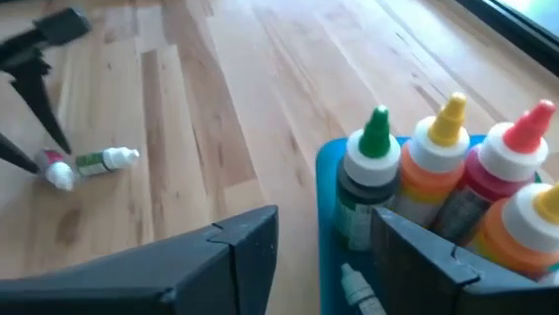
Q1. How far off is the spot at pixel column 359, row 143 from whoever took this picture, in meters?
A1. 0.159 m

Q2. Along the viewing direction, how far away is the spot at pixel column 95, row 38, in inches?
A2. 17.2 in

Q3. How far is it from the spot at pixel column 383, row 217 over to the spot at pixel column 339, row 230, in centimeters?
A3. 12.5 cm

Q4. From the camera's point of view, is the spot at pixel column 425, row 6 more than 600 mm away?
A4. Nope

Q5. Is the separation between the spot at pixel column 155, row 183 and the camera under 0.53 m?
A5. Yep

